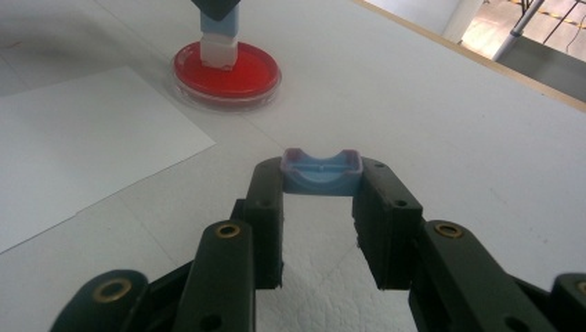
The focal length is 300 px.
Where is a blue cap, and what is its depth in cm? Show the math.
Position in the image: (322, 172)
Edges: (282, 171), (361, 173)
Span in pixels = sqrt((361 - 282)^2 + (173 - 171)^2) = 79 px
True span: about 2.2 cm
Depth = focal length * true span / span in pixels = 300 * 2.2 / 79 = 8.4 cm
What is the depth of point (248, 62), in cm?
23.0
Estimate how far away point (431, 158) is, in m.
0.213
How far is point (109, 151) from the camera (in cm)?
16.4
